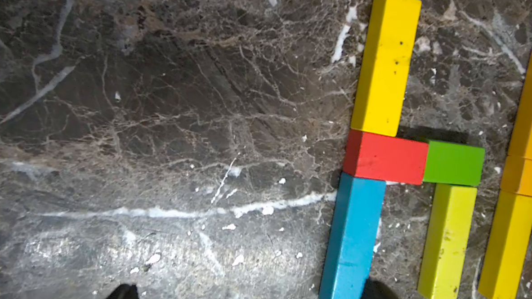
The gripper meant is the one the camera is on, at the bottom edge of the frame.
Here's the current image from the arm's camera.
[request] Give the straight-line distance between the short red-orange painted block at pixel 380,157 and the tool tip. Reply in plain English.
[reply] roughly 15 cm
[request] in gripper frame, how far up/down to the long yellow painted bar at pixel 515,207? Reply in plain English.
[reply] The gripper should go 9 cm down.
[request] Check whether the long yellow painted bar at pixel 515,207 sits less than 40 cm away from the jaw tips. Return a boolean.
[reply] True
